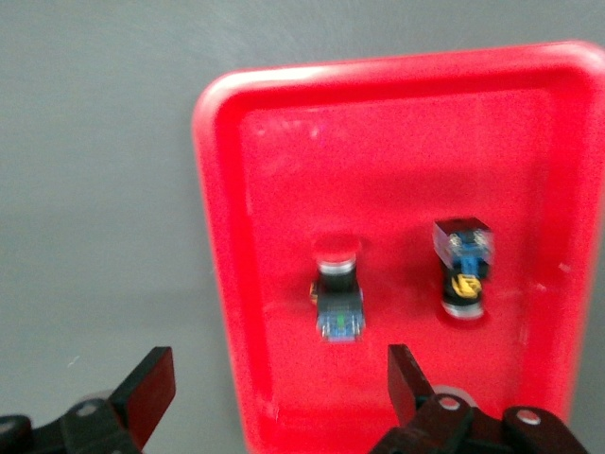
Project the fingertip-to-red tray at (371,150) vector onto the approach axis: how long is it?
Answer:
4.5 inches
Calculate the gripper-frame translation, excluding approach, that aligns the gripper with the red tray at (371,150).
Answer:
2.3 inches right, 4.4 inches up
